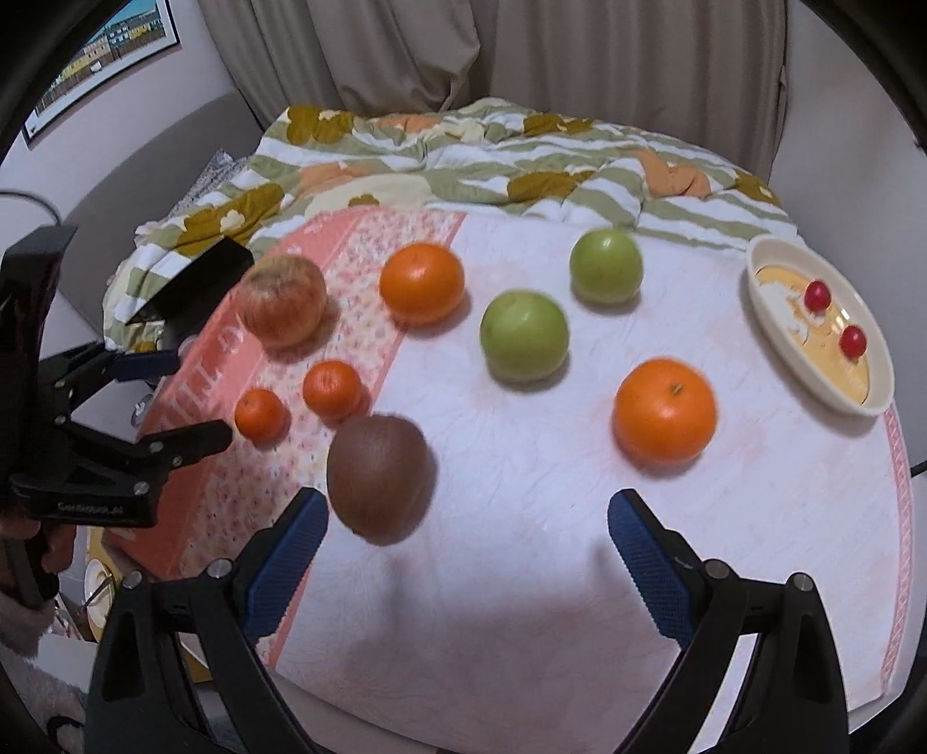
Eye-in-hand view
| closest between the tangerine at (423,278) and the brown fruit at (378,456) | the brown fruit |
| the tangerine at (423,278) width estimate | 2.2 inches |
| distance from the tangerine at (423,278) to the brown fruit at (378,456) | 4.5 inches |
